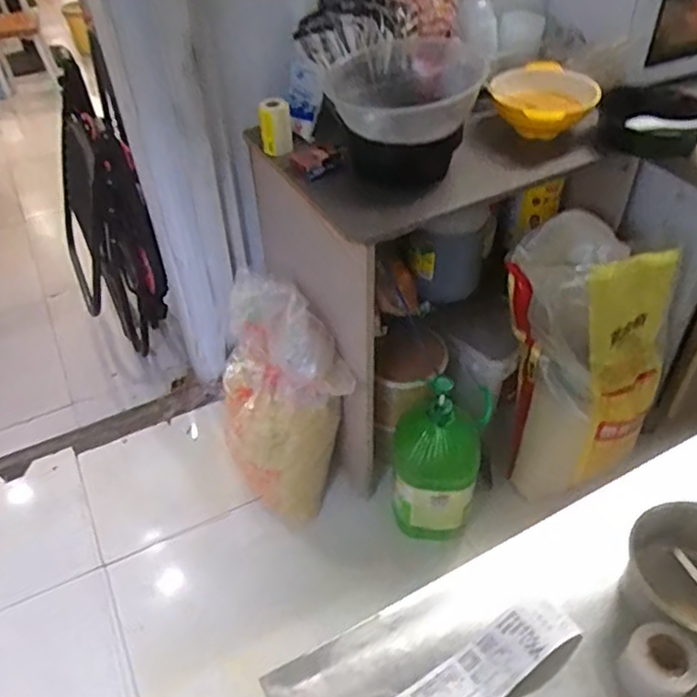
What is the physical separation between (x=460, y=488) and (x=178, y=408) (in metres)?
0.908

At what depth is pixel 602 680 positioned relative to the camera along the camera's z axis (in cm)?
60.1

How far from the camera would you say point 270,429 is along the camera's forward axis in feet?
4.780

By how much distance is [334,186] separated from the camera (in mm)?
1279

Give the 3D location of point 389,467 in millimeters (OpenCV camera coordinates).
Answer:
(97, 283, 1544)

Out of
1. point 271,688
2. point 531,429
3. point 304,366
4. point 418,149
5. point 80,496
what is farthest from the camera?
point 80,496

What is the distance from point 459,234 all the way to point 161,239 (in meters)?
0.972

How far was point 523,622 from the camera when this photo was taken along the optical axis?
0.623m

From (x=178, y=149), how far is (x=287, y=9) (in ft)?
1.333

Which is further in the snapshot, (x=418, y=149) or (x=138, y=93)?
(x=138, y=93)

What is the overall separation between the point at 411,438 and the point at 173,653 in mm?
695

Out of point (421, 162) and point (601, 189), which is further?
point (601, 189)

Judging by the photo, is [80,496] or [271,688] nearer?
[271,688]

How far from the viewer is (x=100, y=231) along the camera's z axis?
1.956 m

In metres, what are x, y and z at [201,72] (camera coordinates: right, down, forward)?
(-0.296, -0.555, 1.303)

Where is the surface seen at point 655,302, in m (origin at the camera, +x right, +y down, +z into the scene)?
(0.642, -0.097, 1.356)

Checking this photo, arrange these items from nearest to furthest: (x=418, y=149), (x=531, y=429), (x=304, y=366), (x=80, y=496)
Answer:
(x=418, y=149), (x=304, y=366), (x=531, y=429), (x=80, y=496)

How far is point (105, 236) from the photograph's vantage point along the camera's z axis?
195.2 centimetres

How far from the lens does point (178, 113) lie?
54.69 inches

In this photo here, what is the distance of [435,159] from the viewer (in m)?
1.176

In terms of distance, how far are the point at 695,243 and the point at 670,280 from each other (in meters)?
0.097

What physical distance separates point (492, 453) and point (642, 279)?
2.105 ft

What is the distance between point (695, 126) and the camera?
1.261m
